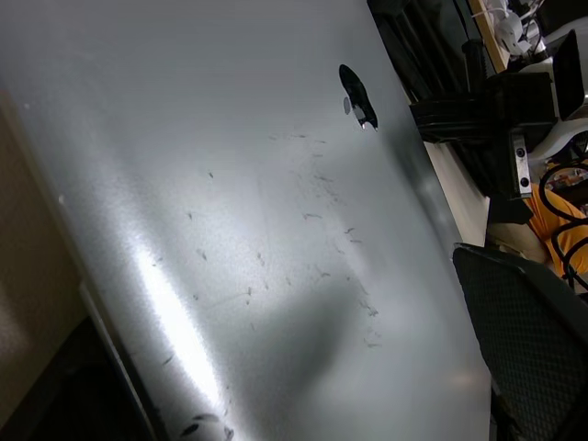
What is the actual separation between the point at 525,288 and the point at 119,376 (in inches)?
2.94

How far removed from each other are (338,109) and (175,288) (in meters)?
0.094

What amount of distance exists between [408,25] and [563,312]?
314 mm

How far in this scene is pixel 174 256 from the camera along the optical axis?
2.58 inches

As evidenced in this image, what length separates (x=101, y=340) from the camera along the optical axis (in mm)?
61

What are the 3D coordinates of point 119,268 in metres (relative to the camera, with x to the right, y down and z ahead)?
(-0.029, 0.008, 0.060)

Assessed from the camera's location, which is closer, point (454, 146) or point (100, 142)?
point (100, 142)

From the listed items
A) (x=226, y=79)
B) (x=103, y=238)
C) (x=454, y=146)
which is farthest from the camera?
(x=454, y=146)

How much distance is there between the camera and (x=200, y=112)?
0.077 metres

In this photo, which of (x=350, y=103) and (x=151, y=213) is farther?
(x=350, y=103)

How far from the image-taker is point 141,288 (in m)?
0.061

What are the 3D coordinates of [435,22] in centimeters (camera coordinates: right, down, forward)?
(12.4, -17.3, 31.5)

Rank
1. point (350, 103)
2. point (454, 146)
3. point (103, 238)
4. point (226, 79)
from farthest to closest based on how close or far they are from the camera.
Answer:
1. point (454, 146)
2. point (350, 103)
3. point (226, 79)
4. point (103, 238)

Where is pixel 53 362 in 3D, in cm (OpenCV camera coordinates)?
(-4.0, 2.4, 6.0)

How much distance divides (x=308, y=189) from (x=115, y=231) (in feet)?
0.174

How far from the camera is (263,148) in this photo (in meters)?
0.090

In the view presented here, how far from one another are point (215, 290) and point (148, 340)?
1.5cm

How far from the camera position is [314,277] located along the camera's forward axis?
92 mm

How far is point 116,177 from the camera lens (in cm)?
6.2

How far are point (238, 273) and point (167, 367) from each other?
22 millimetres

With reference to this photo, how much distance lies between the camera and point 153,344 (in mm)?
61

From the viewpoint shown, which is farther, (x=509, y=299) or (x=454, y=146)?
(x=454, y=146)

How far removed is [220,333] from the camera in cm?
6.8
